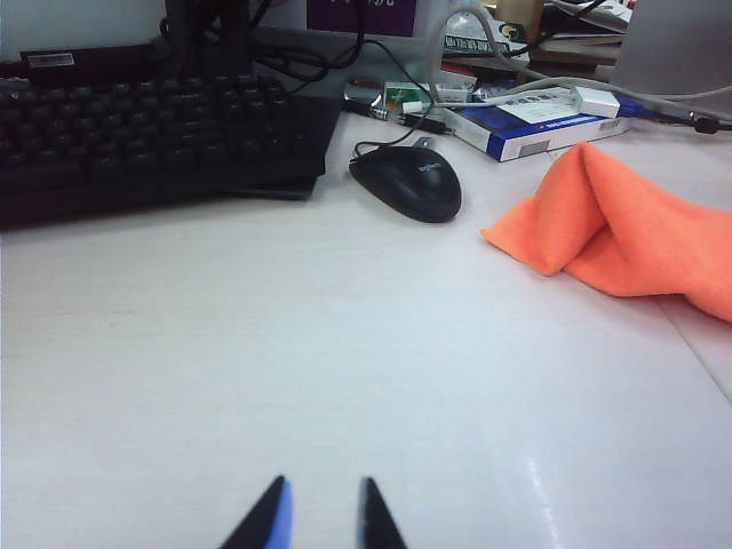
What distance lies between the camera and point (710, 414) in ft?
0.88

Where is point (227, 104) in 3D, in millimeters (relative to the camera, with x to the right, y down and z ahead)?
(-121, -139, 424)

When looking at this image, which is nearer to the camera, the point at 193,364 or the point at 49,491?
the point at 49,491

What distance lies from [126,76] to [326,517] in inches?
18.80

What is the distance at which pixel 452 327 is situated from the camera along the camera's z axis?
0.31m

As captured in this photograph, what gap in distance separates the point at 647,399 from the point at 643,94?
432 mm

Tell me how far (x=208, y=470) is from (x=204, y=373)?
2.23 inches

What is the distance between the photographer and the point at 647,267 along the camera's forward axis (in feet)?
1.03

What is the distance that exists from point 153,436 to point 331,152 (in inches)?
12.63

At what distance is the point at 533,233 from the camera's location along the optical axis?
367 millimetres

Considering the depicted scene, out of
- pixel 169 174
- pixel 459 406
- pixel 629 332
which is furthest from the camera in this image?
pixel 169 174

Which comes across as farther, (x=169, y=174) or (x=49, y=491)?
(x=169, y=174)

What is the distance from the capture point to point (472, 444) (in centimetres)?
24.4

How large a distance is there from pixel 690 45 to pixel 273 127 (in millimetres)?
480

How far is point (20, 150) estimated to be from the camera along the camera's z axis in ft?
1.16

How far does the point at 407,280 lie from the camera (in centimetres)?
34.0

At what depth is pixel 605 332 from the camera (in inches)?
12.31

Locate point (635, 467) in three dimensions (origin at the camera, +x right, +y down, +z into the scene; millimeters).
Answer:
(119, 88, 240)

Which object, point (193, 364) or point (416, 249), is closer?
point (193, 364)

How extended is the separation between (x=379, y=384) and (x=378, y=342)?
3.0 cm

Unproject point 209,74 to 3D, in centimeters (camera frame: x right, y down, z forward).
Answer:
(-15.4, -18.6, 48.4)

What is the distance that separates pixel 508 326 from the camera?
311mm

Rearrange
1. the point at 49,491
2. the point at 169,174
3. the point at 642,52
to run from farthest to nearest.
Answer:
the point at 642,52 > the point at 169,174 > the point at 49,491
